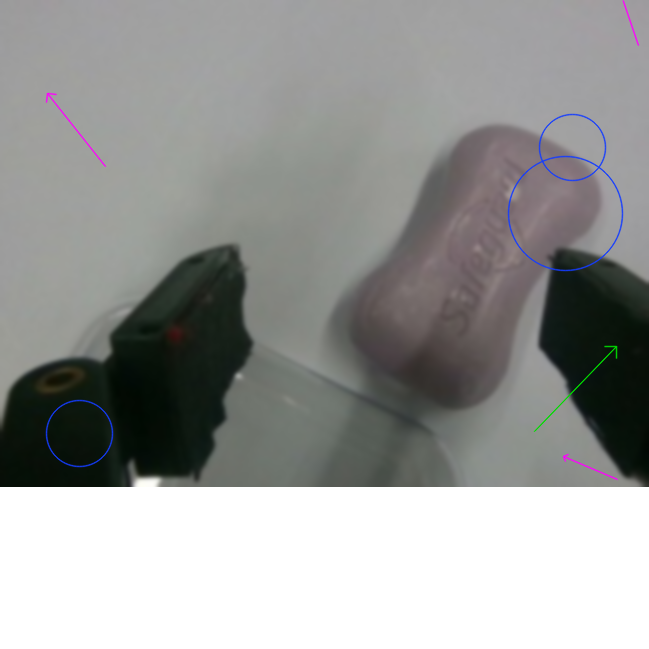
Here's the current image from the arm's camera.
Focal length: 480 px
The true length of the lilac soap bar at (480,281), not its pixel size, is 9 cm.
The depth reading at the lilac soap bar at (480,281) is 14 cm.
